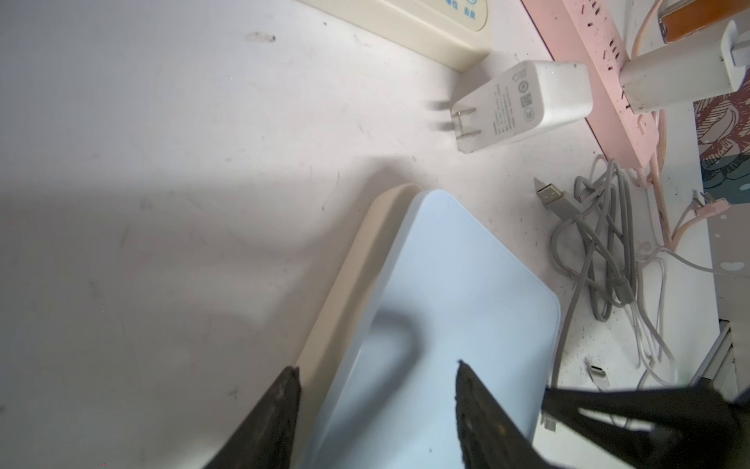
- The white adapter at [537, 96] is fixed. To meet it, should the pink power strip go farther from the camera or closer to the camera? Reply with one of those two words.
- Closer
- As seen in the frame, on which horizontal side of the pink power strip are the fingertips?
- Left
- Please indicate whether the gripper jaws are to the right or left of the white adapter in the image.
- Left
